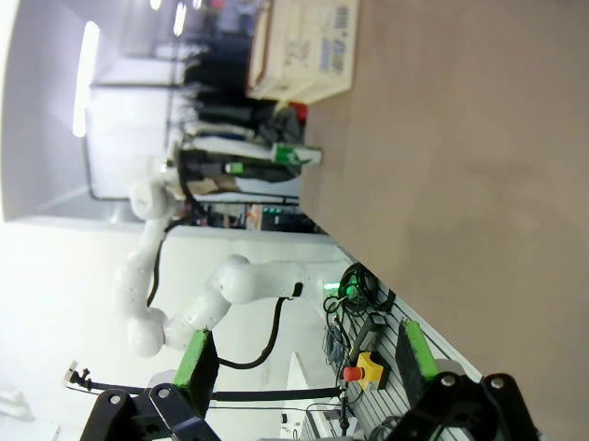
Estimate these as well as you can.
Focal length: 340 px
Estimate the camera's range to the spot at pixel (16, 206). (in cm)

156.0

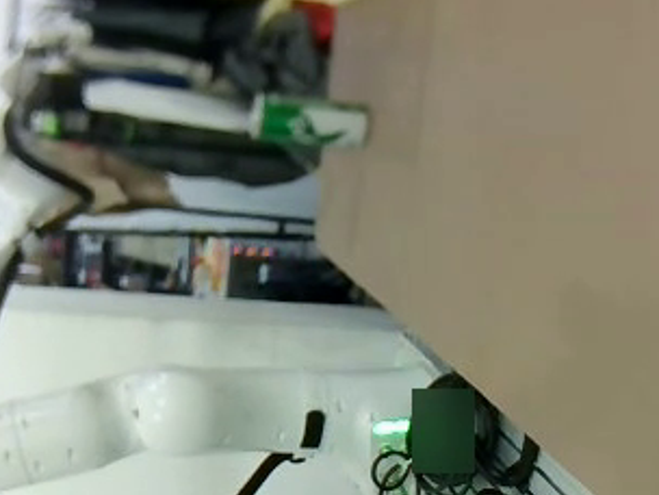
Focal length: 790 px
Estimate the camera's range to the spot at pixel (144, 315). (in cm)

179.5

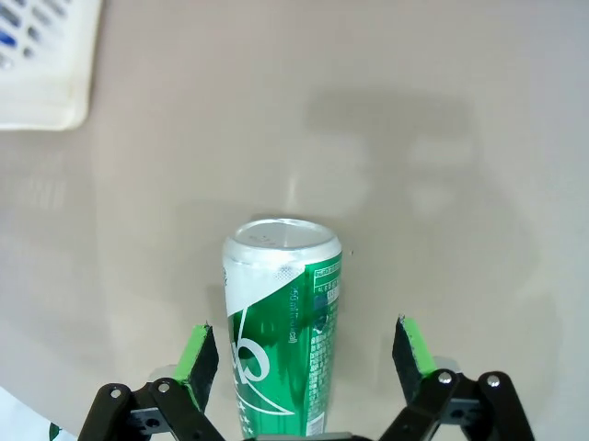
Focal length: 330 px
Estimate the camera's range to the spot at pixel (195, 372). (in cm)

10.7

